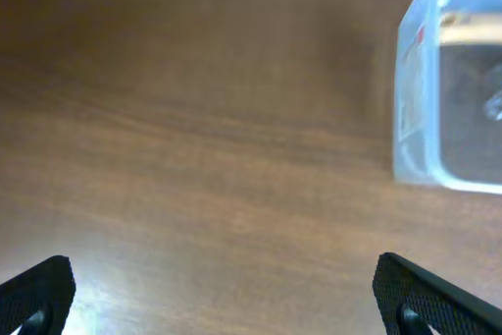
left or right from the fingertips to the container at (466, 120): right
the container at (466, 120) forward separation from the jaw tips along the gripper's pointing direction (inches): 8.3
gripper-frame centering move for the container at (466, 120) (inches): 8.9 right, 1.0 down
